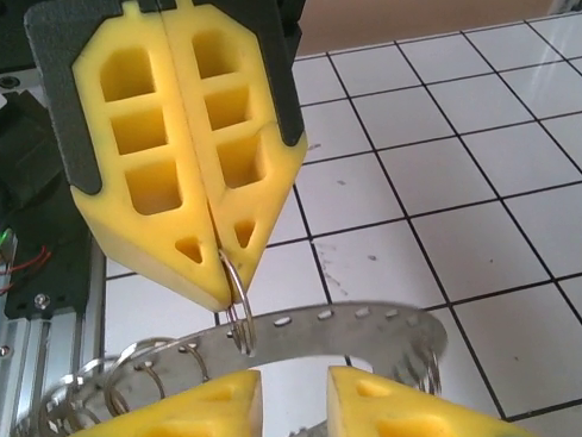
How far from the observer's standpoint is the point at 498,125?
553mm

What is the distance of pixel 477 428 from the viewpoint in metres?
0.066

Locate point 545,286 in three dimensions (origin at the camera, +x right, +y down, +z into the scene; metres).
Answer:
(0.226, 0.060, 0.418)

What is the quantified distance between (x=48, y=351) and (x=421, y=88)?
1.677ft

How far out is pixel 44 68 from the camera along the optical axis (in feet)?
0.293

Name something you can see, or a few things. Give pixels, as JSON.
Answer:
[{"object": "thin keyring", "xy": [239, 307]}]

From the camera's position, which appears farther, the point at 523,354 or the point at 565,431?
the point at 523,354

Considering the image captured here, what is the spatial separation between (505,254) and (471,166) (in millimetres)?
116

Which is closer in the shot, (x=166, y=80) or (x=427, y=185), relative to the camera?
(x=166, y=80)

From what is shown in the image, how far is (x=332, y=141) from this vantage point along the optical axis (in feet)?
1.792

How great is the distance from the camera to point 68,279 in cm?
42.9

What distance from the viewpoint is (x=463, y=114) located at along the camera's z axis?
0.567 meters

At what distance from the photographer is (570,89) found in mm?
588

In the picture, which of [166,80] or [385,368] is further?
[385,368]

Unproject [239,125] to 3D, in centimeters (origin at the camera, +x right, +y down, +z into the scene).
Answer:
(-1.1, -2.0, 10.2)

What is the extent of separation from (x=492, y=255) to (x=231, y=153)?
39.6 centimetres

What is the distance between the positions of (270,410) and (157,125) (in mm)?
310

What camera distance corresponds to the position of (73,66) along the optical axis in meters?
0.091
